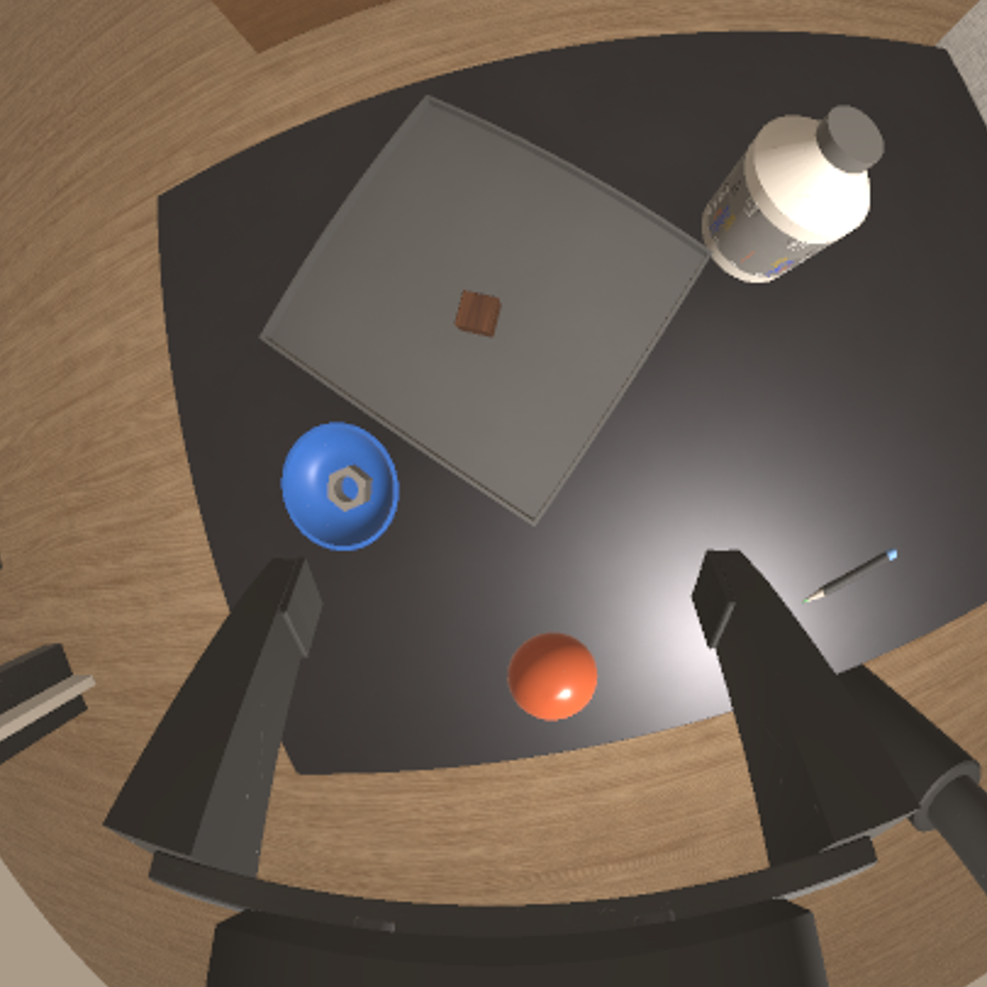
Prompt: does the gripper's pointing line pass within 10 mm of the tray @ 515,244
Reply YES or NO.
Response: NO

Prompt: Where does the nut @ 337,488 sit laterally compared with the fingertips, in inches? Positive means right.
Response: -4.3

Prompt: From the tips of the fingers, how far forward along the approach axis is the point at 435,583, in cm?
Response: 15.2

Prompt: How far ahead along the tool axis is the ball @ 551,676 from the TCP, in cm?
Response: 8.0

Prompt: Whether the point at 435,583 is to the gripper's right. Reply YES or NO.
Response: NO

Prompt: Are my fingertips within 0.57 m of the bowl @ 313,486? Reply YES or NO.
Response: YES

